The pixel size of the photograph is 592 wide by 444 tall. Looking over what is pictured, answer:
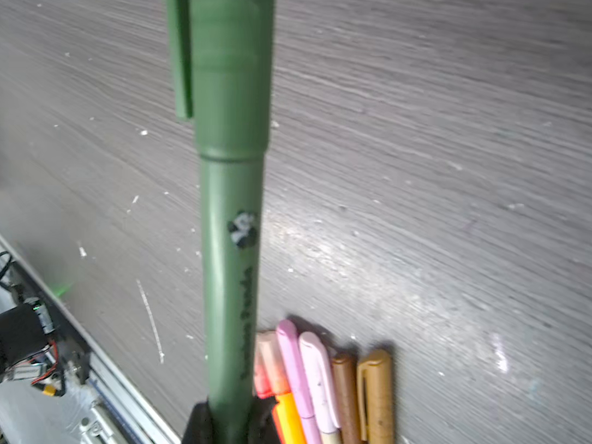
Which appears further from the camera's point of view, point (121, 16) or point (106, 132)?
point (106, 132)

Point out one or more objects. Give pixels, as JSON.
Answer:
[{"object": "green cap", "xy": [222, 23]}, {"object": "green pen", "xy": [232, 249]}]

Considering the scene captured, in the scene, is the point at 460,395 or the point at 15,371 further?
the point at 15,371

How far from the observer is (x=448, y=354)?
7.78 inches

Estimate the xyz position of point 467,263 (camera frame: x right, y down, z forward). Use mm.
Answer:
(74, 17, 182)

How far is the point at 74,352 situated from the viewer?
419 millimetres

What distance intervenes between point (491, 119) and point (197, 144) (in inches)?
5.63

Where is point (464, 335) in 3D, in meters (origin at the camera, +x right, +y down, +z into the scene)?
(0.076, 0.050, 0.191)

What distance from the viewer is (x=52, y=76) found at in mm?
313

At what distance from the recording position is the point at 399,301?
7.98 inches

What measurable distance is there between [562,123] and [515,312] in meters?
0.075

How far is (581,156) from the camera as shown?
15.3 cm

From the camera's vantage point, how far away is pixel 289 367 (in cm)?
23.8

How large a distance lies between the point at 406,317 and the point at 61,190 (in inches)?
13.84

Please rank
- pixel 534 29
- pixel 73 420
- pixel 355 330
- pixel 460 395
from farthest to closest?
pixel 73 420
pixel 355 330
pixel 460 395
pixel 534 29

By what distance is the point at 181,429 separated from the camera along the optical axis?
1.133 ft

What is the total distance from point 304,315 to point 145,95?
186 mm

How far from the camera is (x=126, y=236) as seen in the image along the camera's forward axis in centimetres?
31.5
